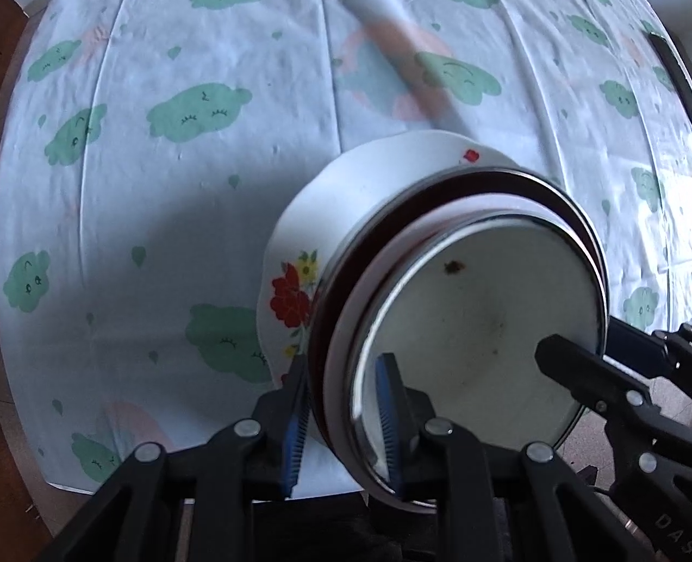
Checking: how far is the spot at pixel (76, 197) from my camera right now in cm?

roughly 17.4 cm

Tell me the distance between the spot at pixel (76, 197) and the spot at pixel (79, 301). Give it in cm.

roughly 7.4 cm

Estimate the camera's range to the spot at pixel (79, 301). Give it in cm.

roughly 17.6 cm

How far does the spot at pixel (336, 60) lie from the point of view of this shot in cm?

roughly 19.0 cm

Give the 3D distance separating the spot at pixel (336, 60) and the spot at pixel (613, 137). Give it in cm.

roughly 25.9 cm

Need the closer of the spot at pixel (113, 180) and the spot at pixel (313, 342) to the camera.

the spot at pixel (313, 342)

